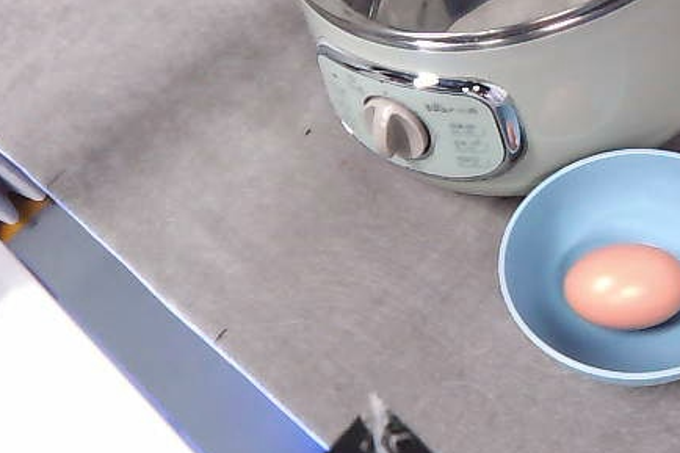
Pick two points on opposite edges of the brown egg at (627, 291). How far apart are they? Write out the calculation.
Physical span ≈ 4.3 cm
Edges: (627, 245), (627, 329)
Span in the image = 329 - 245 = 84 px
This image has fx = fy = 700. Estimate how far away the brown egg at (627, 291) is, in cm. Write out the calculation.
Distance = focal length · physical span / span in the image = 700 · 4.3 / 84 = 35.8 cm
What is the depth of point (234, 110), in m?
0.530
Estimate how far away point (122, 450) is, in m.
0.434
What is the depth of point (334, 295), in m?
0.433
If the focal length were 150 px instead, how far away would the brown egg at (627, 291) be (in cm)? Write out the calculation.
Distance = focal length · physical span / span in the image = 150 · 4.3 / 84 = 7.7 cm
